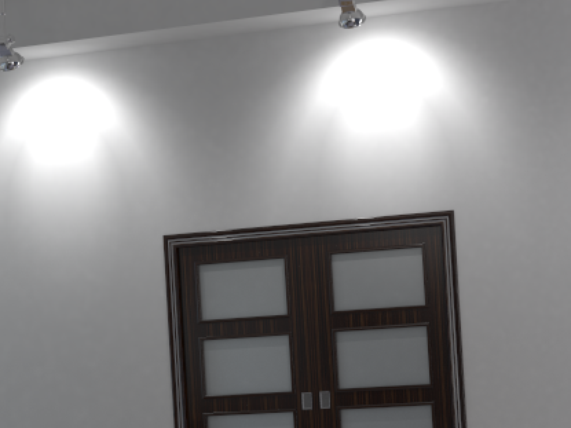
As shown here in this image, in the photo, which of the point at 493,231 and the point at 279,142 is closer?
the point at 493,231

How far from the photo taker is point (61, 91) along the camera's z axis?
7687 millimetres

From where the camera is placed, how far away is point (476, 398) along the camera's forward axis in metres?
6.71

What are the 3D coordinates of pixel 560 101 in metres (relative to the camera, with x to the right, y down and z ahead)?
(1.52, -0.62, 6.72)

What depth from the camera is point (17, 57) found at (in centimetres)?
714

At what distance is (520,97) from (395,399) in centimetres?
184

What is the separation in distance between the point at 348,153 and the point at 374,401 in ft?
4.70

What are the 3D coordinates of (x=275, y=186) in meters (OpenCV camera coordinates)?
(-0.05, -0.16, 7.20)

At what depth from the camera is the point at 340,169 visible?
23.2ft

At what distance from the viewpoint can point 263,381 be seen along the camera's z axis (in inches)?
282

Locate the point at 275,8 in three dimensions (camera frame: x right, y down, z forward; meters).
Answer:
(-0.05, -1.13, 6.98)

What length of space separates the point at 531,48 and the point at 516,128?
0.45 meters

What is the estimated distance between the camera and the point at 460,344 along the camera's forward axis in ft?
22.2

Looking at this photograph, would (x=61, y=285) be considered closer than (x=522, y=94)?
No

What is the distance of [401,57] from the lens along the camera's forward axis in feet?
23.1

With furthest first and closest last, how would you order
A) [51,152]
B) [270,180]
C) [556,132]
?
[51,152]
[270,180]
[556,132]

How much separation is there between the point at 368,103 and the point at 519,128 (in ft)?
2.91

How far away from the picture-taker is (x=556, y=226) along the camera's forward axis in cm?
666

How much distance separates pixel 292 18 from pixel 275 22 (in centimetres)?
12

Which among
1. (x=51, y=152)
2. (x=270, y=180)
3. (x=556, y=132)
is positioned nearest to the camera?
(x=556, y=132)

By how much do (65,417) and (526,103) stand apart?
10.9 ft

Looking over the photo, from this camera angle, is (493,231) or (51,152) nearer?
(493,231)

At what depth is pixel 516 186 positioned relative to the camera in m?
6.76
